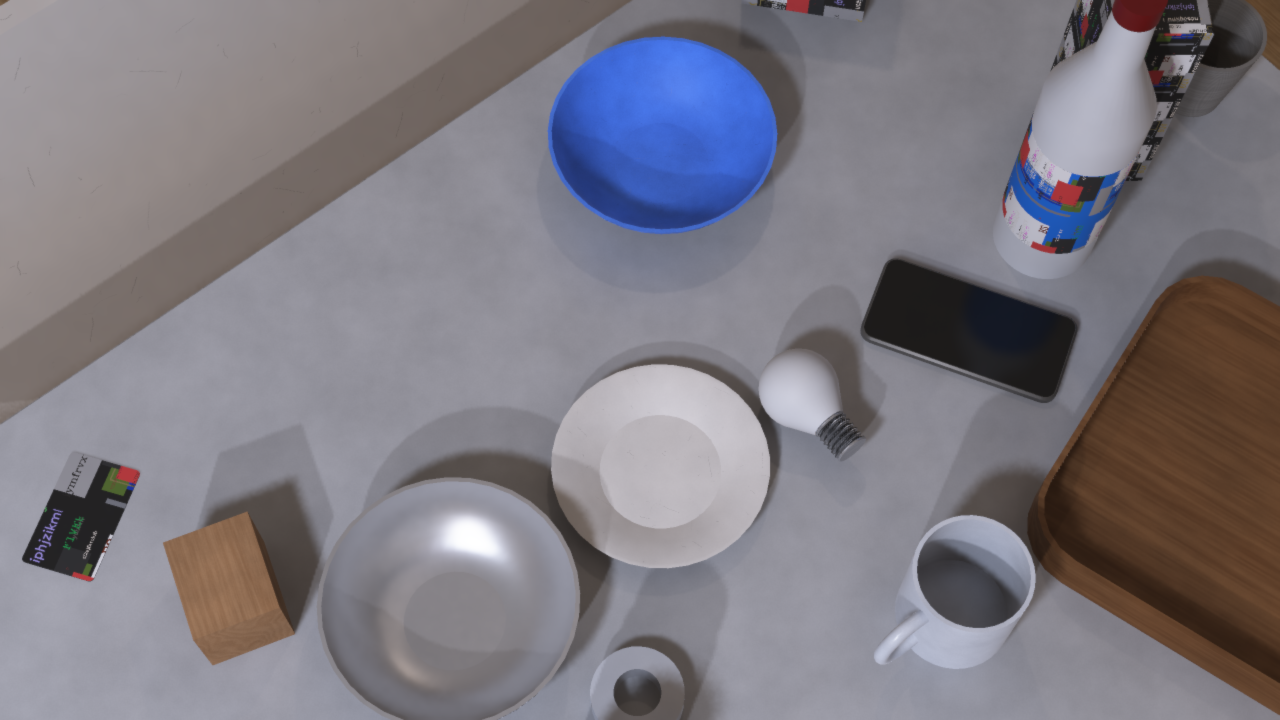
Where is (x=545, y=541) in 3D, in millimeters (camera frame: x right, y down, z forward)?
(-64, 124, 1248)

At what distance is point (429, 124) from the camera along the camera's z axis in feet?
5.449

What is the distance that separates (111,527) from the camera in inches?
50.58

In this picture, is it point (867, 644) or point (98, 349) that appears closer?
point (867, 644)

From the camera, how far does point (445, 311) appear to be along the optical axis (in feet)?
4.456

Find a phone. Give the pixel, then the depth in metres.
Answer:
(969, 330), 1.344 metres

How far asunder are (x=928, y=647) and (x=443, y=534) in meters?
0.340

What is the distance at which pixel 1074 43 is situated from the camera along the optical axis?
1.326 meters

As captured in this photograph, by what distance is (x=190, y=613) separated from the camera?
119.6 centimetres

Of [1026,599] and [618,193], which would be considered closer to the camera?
[1026,599]

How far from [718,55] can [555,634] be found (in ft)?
1.526

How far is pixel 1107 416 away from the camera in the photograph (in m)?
1.321

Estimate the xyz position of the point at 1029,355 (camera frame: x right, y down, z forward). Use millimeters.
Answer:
(284, -3, 1336)

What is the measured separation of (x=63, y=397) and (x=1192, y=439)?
0.816 meters

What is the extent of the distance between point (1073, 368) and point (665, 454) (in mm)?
307

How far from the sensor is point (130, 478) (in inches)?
51.19

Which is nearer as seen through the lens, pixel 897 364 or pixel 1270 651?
pixel 1270 651

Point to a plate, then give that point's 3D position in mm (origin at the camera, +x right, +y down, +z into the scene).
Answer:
(660,466), at (15, 76, 1302)

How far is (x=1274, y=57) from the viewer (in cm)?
248.3
